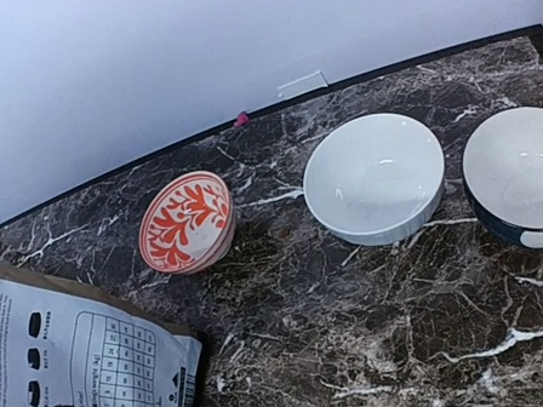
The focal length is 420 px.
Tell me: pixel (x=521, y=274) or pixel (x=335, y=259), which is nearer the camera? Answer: Pixel (x=521, y=274)
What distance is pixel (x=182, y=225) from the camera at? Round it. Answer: 46cm
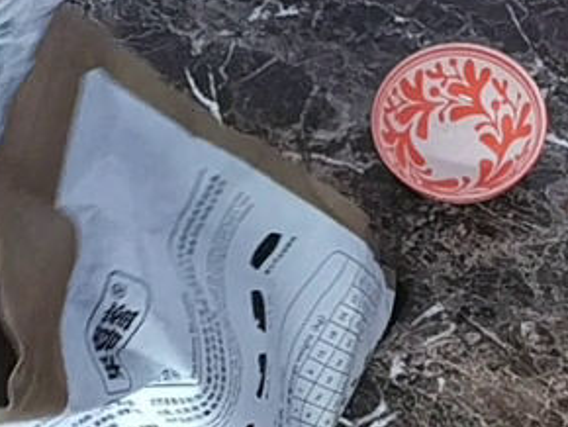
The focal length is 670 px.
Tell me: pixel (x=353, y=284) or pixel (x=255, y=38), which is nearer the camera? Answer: Pixel (x=353, y=284)
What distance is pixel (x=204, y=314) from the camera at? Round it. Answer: 22cm
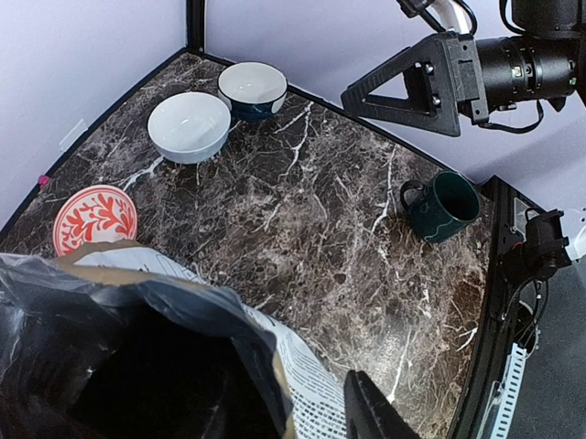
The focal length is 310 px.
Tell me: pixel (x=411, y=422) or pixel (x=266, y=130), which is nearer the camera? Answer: Pixel (x=411, y=422)
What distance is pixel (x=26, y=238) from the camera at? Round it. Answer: 35cm
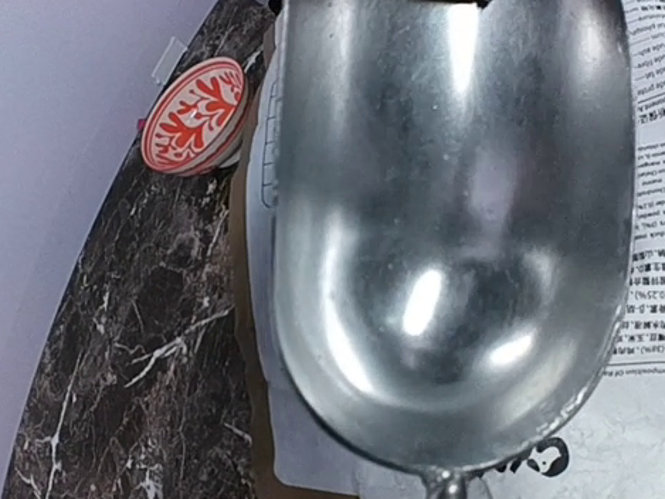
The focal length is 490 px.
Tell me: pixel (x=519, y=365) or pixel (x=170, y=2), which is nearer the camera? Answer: Pixel (x=519, y=365)
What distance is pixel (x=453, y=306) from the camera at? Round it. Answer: 9cm
